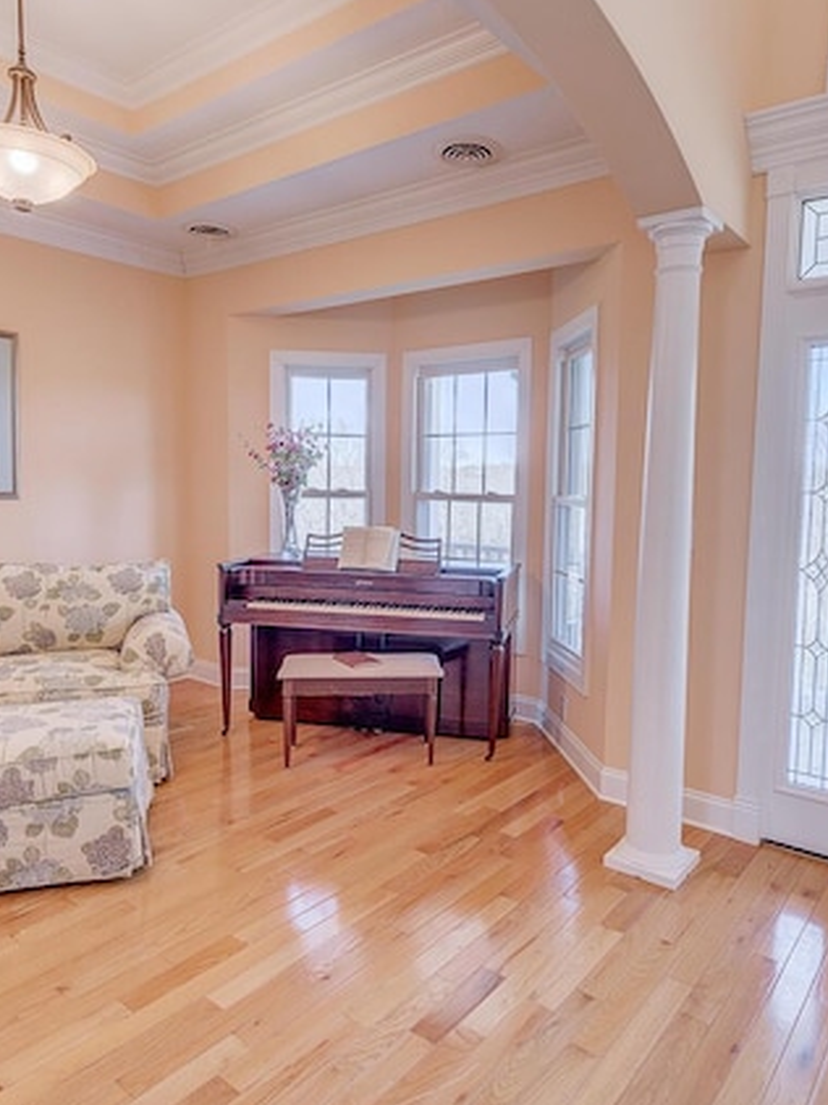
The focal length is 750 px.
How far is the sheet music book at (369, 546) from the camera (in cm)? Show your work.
Opposite edges: (340, 549), (400, 548)
Actual span ≈ 31.1 cm
Span in the image = √((400 − 340)² + (549 − 548)²) = 60 px
Distance = focal length × actual span / span in the image = 750 × 31.1 / 60 = 388.8 cm
